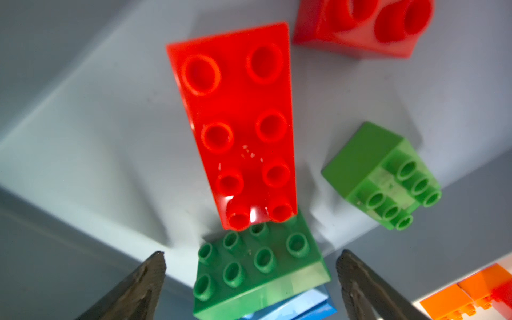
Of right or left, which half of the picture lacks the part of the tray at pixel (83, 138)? Right.
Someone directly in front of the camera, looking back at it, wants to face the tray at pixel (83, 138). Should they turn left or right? Right.
